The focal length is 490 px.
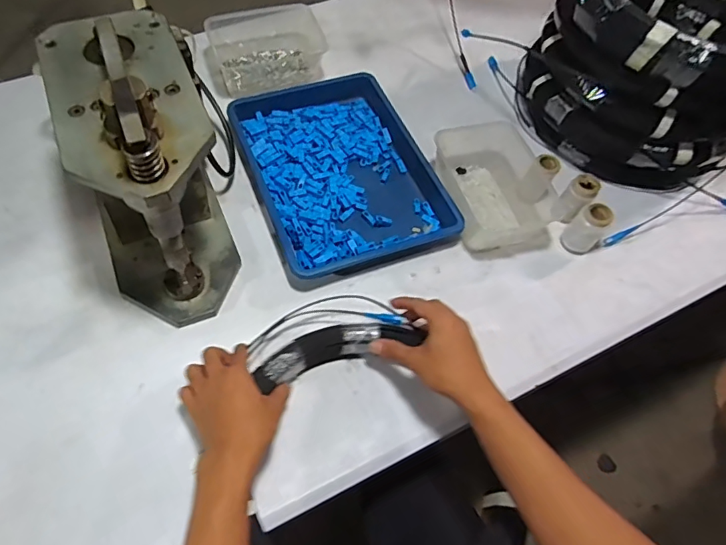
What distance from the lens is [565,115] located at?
29.13 inches

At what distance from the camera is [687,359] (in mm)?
1491

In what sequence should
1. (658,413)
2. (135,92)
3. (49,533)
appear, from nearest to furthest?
(135,92) < (49,533) < (658,413)

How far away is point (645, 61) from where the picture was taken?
62.7 centimetres

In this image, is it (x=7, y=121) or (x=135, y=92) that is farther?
(x=7, y=121)

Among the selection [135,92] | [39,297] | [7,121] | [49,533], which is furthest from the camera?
[7,121]

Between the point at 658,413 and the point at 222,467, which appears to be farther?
the point at 658,413

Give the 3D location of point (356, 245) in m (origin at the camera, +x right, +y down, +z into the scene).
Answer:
(-0.014, -0.034, 0.634)

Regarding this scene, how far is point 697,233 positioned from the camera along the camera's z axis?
75.4 cm

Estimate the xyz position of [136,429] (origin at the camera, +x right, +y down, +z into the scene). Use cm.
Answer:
(-25.0, 17.3, 50.3)

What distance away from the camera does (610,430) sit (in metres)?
1.342

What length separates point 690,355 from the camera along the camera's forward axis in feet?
4.929

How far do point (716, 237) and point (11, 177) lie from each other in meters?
0.991

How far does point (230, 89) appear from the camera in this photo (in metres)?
0.751

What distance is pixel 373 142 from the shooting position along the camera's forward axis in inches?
28.94

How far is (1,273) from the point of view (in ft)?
1.830

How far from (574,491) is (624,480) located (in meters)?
1.061

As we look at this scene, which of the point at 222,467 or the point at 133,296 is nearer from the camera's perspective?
the point at 222,467

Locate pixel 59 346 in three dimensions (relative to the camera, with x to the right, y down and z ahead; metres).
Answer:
(-0.351, 0.085, 0.517)

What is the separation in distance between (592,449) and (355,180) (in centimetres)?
102.1

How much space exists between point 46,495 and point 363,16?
0.897m

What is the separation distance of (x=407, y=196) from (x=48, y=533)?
0.579m

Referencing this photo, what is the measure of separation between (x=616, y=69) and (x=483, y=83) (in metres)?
0.229
